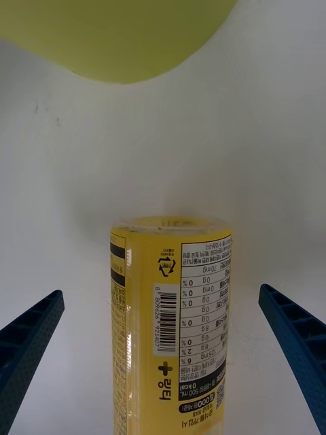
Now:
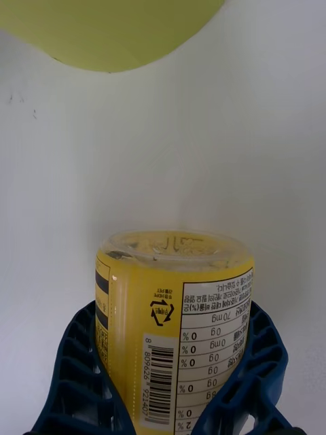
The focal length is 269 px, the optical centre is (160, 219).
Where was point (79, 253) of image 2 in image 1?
[101, 244]
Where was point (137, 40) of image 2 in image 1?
[148, 58]
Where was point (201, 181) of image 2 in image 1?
[206, 177]
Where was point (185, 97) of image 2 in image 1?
[190, 104]
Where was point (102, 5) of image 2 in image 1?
[121, 35]
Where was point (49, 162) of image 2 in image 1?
[72, 163]
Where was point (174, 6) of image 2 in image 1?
[180, 29]
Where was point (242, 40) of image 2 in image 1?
[239, 53]
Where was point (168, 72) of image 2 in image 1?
[175, 82]
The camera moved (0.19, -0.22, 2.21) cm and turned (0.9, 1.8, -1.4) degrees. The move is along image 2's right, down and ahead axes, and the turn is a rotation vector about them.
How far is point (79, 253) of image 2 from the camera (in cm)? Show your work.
In image 1: (101, 244)
Lens distortion: small
Without the rotation = (101, 244) rotated by (-0.9, -1.8, 1.4) degrees = (91, 247)
Parallax in x = 91 − 79 = 12 px
Pixels from centre = 91 − 160 = -69 px
Depth = (focal length × move right − pixels from centre × move ahead) / parallax = (269 × 0.19 − (-69) × 2.21) / 12 = (51.11 − (-152.49)) / 12 = 203.6 / 12 = 17.0 cm
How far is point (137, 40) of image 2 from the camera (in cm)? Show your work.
In image 1: (148, 58)
Lens distortion: small
Without the rotation = (148, 58) rotated by (-0.9, -1.8, 1.4) degrees = (144, 63)
Parallax in y = 63 − 40 = 23 px
Pixels from centre = 63 − 219 = -156 px
Depth = (focal length × move down − pixels from centre × move ahead) / parallax = (269 × (-0.22) − (-156) × 2.21) / 23 = (-59.18 − (-344.76)) / 23 = 285.58 / 23 = 12.4 cm
